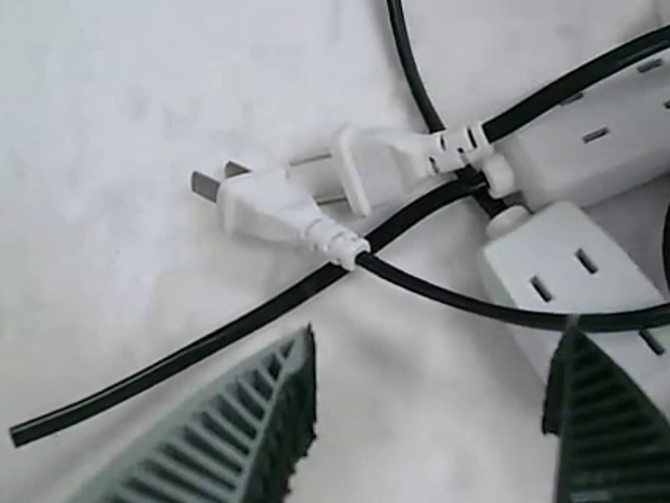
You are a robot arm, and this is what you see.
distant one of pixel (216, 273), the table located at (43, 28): table located at (43, 28)
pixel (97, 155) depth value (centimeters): 19.3
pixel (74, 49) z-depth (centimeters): 20.3
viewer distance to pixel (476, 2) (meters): 0.180
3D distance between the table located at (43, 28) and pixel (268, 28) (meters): 0.068
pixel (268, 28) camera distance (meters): 0.195
